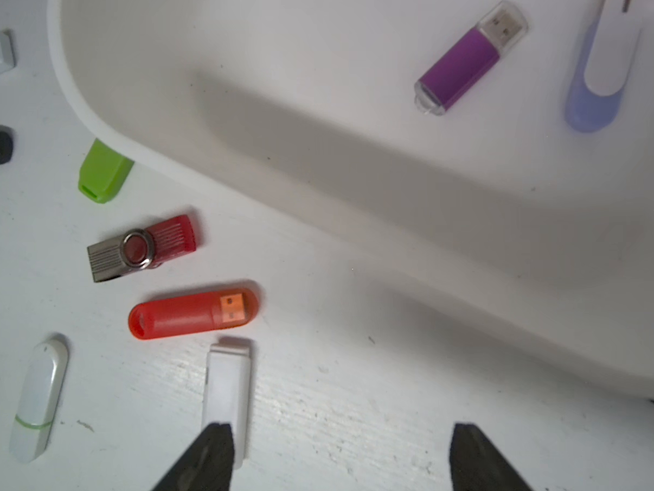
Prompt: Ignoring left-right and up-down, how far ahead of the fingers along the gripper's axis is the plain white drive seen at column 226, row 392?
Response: 0.057 m

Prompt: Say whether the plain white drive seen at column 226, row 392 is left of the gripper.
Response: yes

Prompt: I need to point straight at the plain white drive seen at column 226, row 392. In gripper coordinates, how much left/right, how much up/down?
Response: 0.049 m to the left / 0.046 m down

